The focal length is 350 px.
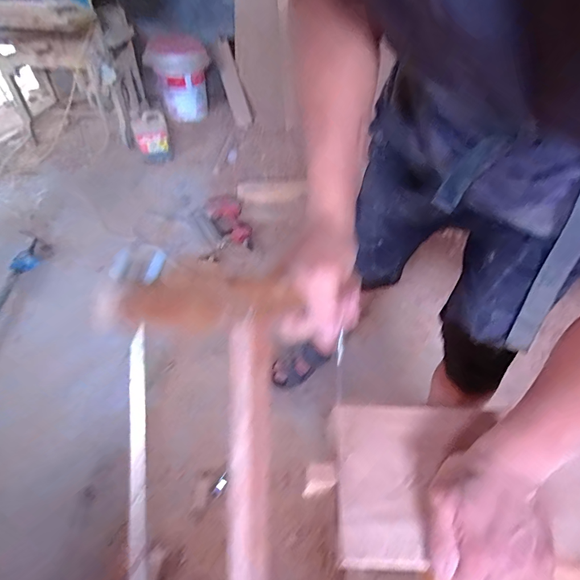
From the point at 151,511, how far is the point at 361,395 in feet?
2.24

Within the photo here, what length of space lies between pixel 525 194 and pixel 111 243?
1.38 metres

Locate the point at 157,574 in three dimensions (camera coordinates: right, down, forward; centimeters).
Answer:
(-27.7, 59.7, 74.9)

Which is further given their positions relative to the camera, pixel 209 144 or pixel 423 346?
pixel 209 144

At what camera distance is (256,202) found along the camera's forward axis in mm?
1690

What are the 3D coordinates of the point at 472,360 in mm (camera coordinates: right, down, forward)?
(335, 127, 642)

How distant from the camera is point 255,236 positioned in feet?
5.02

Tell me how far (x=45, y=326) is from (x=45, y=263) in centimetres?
29.9

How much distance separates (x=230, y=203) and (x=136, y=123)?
0.55 meters

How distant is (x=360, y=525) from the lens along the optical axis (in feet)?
1.11

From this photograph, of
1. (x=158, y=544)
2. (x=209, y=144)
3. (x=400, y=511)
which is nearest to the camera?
(x=400, y=511)

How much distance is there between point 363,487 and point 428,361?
3.108ft

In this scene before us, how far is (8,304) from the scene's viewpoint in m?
1.07

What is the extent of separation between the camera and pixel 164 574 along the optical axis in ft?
2.46

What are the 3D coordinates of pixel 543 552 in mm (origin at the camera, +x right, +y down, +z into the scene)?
(219, 226, 303)

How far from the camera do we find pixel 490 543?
0.30 m

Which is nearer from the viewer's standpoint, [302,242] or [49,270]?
[302,242]

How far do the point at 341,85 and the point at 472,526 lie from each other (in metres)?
0.41

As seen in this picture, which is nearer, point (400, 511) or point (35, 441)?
point (400, 511)

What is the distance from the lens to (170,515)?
834 millimetres

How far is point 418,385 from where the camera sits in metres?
1.17

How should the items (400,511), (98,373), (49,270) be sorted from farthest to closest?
(49,270)
(98,373)
(400,511)

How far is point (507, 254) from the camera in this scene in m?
0.50
